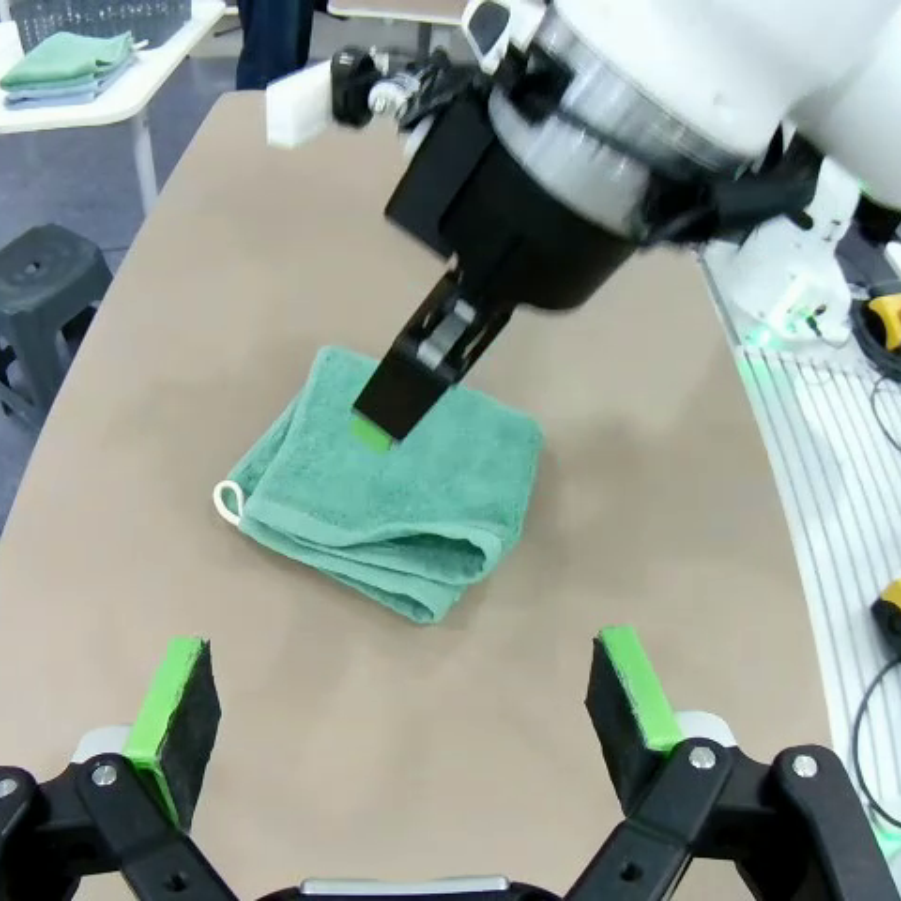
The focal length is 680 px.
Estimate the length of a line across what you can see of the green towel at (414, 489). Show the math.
True size ≈ 19.5 cm
Edges: (278, 420), (517, 542)
Size in the image = √((517 − 278)² + (542 − 420)²) = 268 px
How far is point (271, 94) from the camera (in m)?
0.237
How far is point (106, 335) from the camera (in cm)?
54.4
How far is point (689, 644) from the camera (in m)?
0.424
